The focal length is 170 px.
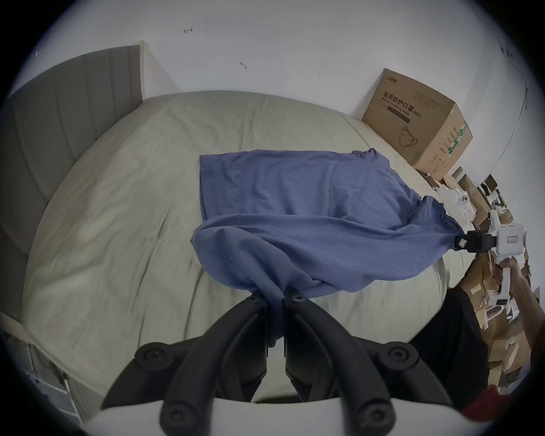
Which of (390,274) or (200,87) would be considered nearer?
(390,274)

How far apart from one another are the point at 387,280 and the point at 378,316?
0.219 ft

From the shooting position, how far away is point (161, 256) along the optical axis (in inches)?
6.96

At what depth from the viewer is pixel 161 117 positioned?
0.425 meters

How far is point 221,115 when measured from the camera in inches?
18.68

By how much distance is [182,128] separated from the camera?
1.257ft

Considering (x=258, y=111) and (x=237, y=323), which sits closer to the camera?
(x=237, y=323)

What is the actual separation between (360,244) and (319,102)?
3.459ft

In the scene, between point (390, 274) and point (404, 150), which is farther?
point (404, 150)

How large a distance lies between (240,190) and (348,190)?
0.700 feet

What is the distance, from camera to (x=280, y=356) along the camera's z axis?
0.137 meters

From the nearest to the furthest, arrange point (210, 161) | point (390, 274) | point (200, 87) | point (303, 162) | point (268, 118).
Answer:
point (390, 274), point (210, 161), point (303, 162), point (268, 118), point (200, 87)

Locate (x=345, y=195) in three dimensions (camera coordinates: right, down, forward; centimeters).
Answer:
(14.3, -4.4, 30.3)

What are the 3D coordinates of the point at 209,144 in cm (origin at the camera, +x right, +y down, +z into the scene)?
(-14.8, -17.2, 34.7)

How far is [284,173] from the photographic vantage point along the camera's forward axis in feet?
1.016

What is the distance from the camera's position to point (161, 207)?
21.9 centimetres

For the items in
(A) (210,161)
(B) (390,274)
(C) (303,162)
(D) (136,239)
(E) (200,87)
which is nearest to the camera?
(D) (136,239)

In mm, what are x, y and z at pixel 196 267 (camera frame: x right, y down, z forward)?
(-91, 59, 180)

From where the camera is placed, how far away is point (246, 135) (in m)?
0.402

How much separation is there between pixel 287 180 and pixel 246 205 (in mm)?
94

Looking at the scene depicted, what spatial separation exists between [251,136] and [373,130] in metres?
0.968

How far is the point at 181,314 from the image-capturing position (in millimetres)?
142

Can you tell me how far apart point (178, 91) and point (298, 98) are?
727 mm
